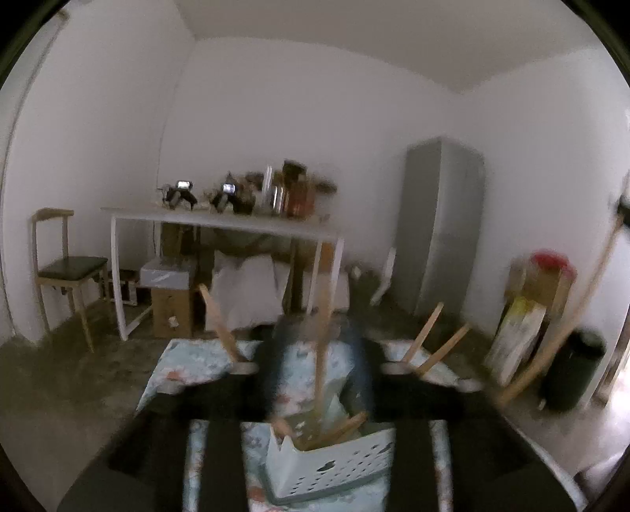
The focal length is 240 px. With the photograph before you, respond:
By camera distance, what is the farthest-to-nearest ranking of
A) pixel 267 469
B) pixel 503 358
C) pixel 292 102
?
pixel 292 102 > pixel 503 358 > pixel 267 469

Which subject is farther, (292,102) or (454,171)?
(292,102)

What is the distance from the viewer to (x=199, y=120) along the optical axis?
1868mm

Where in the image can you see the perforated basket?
(334, 468)

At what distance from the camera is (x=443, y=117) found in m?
2.198

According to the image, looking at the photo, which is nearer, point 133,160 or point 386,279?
point 133,160

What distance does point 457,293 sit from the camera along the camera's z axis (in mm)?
2031

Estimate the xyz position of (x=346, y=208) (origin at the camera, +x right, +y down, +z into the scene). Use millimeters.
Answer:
(289, -532, 2238)

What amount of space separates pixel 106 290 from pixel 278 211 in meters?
1.208

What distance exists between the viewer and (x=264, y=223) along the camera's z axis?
1.003 metres

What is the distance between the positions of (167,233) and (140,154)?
0.896 metres

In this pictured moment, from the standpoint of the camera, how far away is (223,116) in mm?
1899

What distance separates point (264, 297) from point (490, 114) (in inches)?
110.77

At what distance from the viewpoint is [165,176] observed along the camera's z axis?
1915 mm

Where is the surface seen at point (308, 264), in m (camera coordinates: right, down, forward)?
(-0.056, -0.004, 1.861)

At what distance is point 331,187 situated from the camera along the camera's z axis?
2080mm

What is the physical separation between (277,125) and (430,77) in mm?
1976

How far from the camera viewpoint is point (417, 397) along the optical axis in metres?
0.064
